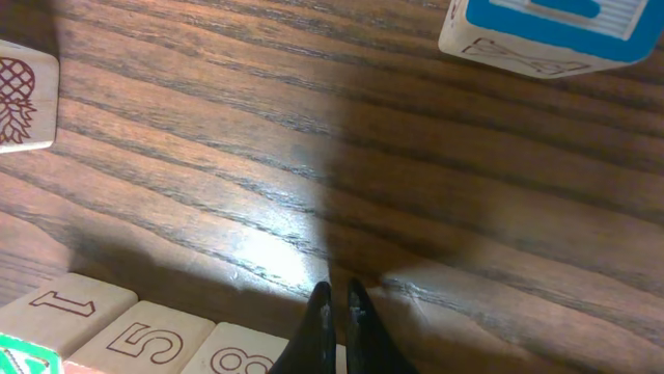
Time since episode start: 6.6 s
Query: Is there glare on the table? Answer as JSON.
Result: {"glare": true}
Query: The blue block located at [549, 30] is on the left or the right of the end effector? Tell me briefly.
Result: Right for the blue block located at [549, 30].
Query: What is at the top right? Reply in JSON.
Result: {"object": "wooden block with a blue top"}
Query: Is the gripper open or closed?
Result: The gripper is nearly closed, with its tips close together.
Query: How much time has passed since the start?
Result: 6.6 seconds
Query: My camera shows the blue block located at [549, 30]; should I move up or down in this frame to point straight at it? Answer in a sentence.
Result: Shift up, then it points at the blue block located at [549, 30].
